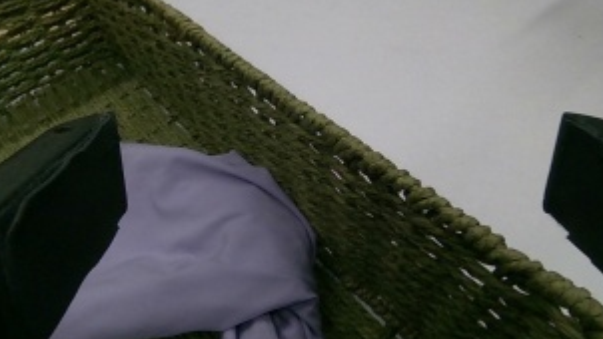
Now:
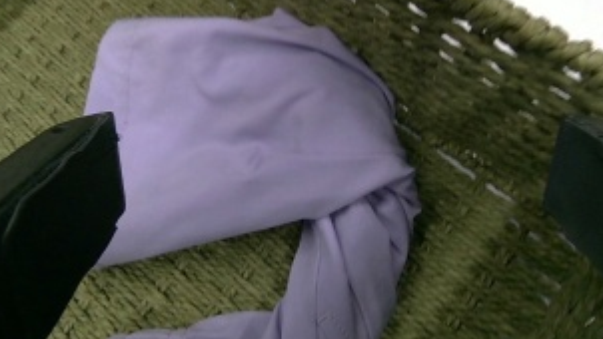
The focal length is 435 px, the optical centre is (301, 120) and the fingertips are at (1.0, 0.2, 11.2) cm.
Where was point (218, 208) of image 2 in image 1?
[137, 304]
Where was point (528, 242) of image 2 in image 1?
out of view
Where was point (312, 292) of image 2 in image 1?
out of view
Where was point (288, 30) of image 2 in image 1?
[236, 166]
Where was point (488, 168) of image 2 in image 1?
[394, 314]
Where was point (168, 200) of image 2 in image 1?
[97, 292]
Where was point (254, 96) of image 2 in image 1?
[196, 214]
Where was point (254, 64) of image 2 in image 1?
[202, 188]
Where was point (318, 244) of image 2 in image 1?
out of view
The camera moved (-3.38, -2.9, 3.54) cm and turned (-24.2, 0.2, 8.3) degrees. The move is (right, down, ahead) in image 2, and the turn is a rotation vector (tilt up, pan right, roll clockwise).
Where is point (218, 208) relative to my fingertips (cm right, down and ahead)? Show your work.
Same point in image 1: (137, 304)
Lens distortion: small
With the camera's turn undone = (137, 304) rotated by (24.2, -0.2, -8.3) degrees = (163, 130)
Disparity in y = 130 - 208 = -78 px
Pixels from centre = 130 - 120 = 10 px
Depth = (focal length * move down - pixels from centre * move ahead) / disparity = (435 * (-2.9) - 10 * 3.54) / (-78) = (-1261.5 - 35.4) / (-78) = -1296.9 / (-78) = 16.6 cm
Right of the camera = (x - centre x) * depth / focal length = (218 - 301) * 16.6 / 435 = -3.2 cm
Down from the camera = (y - centre y) * depth / focal length = (208 - 120) * 16.6 / 435 = 3.4 cm
Offset = (right, down, depth) - fingertips = (-3.2, 3.4, 16.6) - (1.0, 0.2, 11.2) = (-4.2, 3.2, 5.4) cm
Between the fingers? no
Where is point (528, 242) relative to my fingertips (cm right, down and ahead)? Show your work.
Same point in image 1: out of view, so can't triangulate
Depth: about 19.0 cm
Right of the camera = (x - centre x) * depth / focal length = (528 - 301) * 19.0 / 435 = 9.9 cm
Down from the camera = (y - centre y) * depth / focal length = (242 - 120) * 19.0 / 435 = 5.3 cm
Offset = (right, down, depth) - fingertips = (9.9, 5.3, 19.0) - (1.0, 0.2, 11.2) = (8.9, 5.1, 7.8) cm
Between the fingers? no
